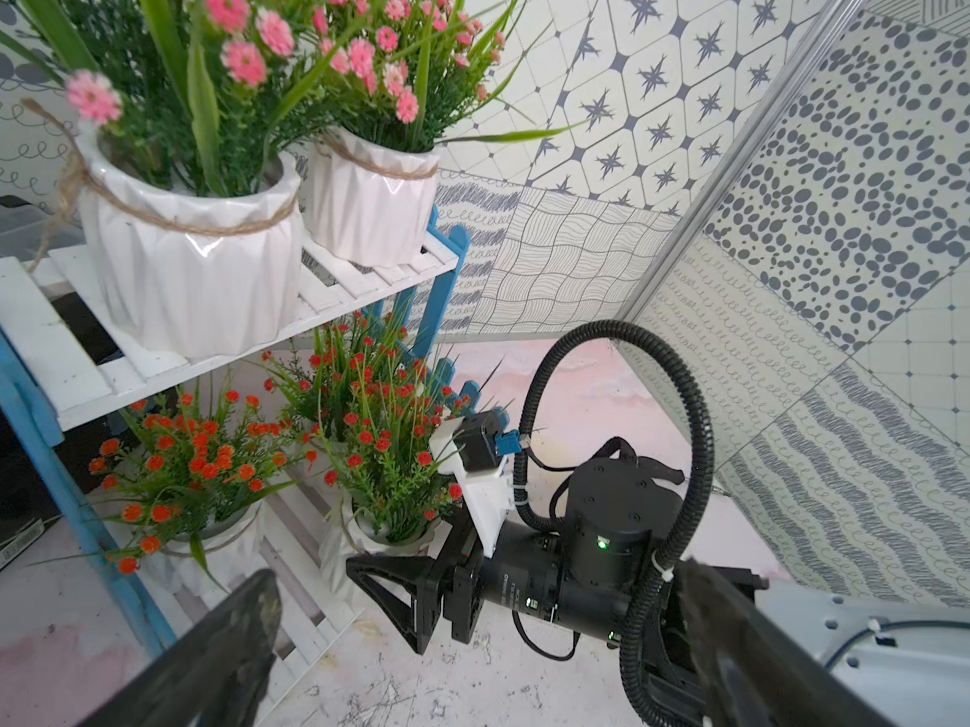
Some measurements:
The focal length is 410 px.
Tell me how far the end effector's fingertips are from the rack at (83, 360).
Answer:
0.204 m
